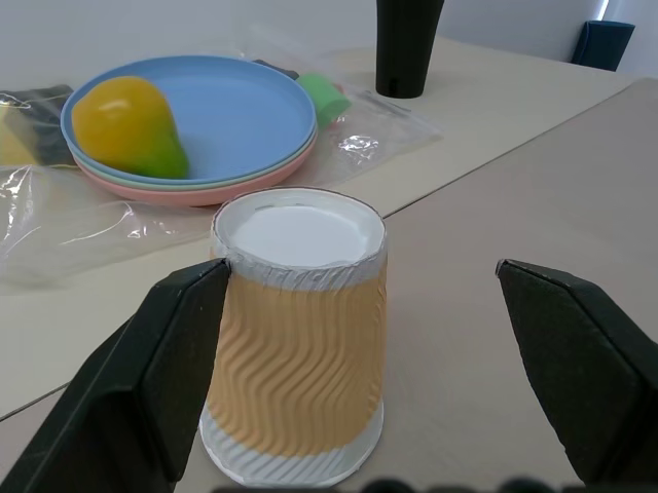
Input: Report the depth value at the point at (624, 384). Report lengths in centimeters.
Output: Somewhere near 6.1 cm.
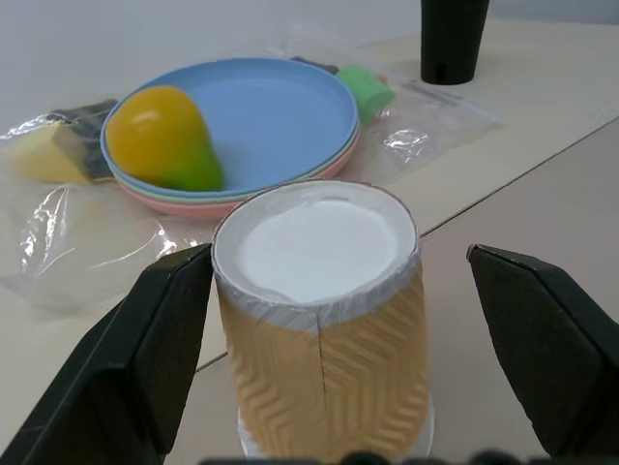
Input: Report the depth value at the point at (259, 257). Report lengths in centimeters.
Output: Somewhere near 9.5 cm.
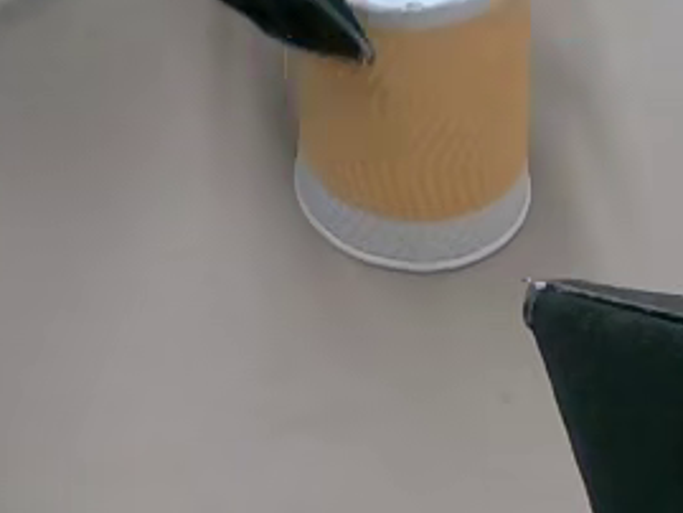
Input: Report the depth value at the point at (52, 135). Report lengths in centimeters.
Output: Somewhere near 33.2 cm.
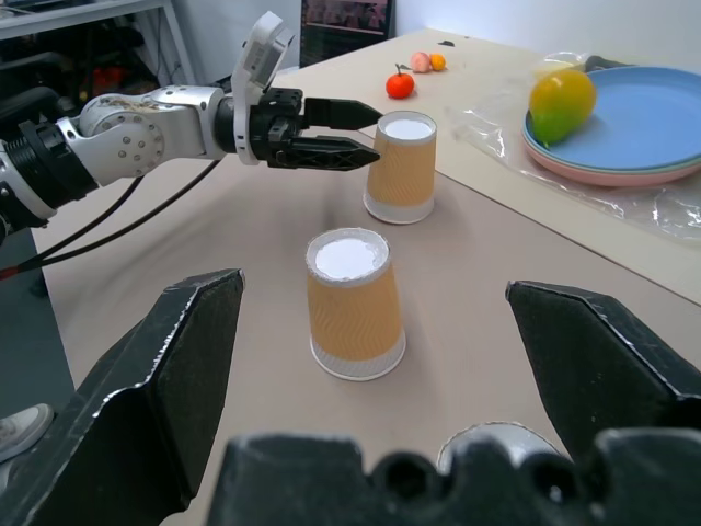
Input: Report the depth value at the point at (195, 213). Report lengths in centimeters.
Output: Somewhere near 46.7 cm.
